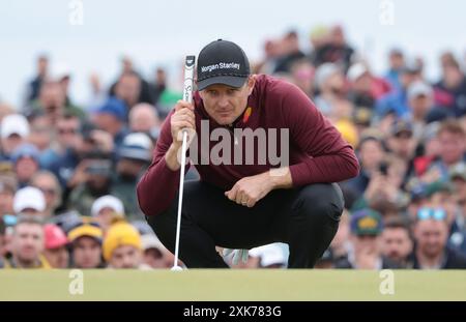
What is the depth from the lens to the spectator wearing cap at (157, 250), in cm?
1141.4
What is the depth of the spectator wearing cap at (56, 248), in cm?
1114.8
